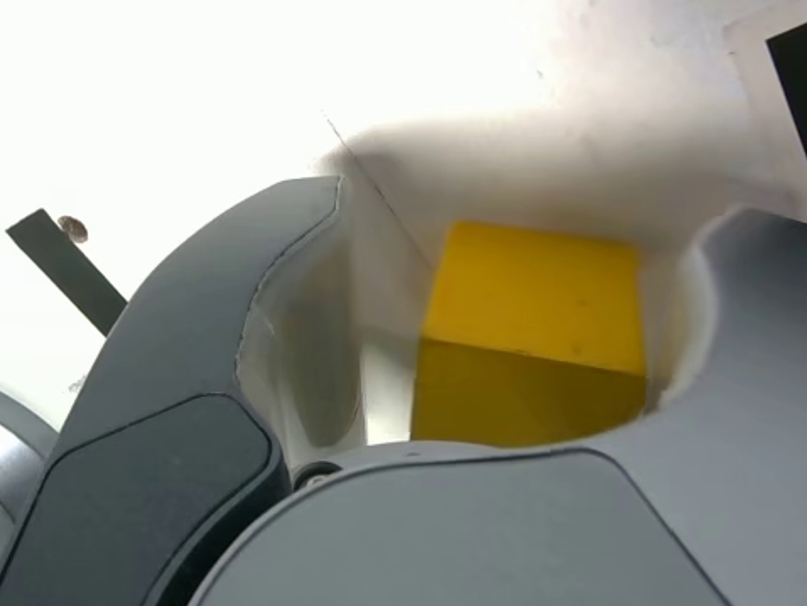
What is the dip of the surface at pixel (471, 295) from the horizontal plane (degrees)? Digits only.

89

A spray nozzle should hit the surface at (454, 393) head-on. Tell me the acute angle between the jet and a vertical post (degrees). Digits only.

9

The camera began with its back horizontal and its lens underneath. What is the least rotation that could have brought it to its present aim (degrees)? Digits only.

41

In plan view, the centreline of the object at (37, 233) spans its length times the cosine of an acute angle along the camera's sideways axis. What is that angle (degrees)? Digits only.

56

